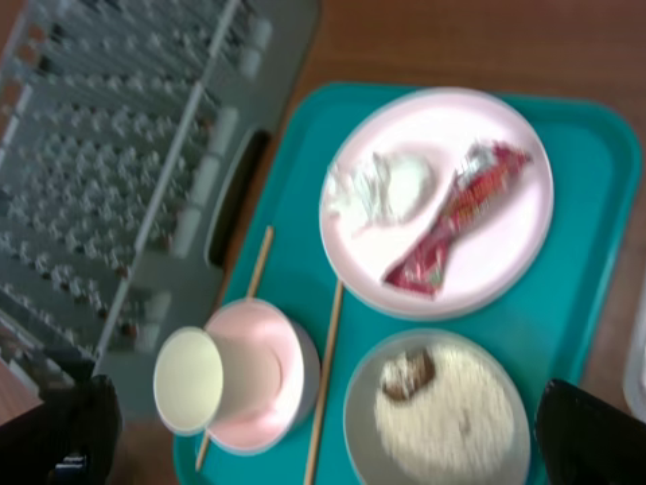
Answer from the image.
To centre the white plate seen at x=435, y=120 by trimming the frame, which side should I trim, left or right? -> left
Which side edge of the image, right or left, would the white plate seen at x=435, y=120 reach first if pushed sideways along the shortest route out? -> right
